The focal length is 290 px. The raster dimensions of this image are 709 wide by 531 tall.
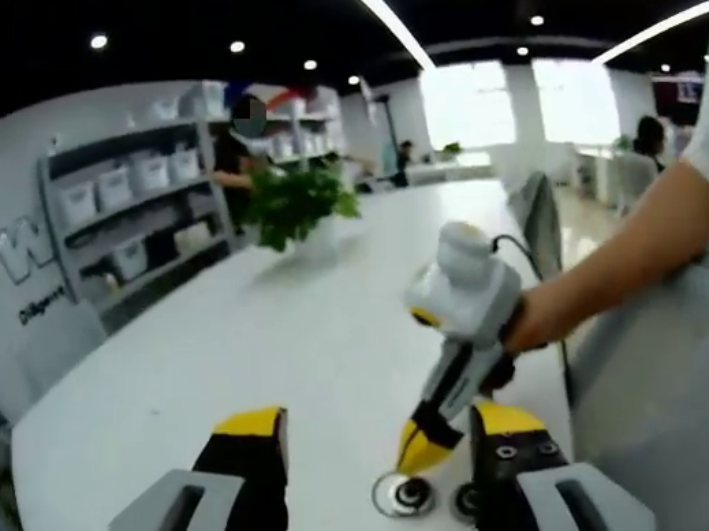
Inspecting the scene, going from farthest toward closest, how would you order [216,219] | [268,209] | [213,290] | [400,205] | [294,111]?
1. [294,111]
2. [216,219]
3. [400,205]
4. [213,290]
5. [268,209]

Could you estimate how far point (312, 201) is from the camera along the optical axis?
2.533 feet

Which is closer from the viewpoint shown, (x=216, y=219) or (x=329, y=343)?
(x=329, y=343)

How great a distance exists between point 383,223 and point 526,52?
4935mm

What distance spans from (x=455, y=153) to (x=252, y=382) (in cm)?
402.7

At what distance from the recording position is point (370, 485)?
0.227m

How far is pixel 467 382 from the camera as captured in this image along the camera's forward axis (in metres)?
0.184

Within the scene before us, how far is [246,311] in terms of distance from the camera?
0.666m

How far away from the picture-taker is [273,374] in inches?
16.75

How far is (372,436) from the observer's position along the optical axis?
0.286 metres

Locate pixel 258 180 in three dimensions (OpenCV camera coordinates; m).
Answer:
(-0.293, -0.258, 0.829)

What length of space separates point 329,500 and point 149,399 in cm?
40.9

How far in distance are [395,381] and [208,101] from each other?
9.311 feet

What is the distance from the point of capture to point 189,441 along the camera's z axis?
0.307 metres

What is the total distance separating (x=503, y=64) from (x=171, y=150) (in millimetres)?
5098

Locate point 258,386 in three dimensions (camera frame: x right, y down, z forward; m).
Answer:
(-0.150, 0.186, 0.405)

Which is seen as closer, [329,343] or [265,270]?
[329,343]

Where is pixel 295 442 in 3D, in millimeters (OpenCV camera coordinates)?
(-73, 210, 294)

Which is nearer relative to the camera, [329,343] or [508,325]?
[508,325]

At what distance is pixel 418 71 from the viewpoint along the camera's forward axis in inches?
167.81

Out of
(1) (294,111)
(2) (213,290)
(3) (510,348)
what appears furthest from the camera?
(1) (294,111)

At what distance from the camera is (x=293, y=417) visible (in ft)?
1.104

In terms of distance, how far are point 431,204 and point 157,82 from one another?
2839mm
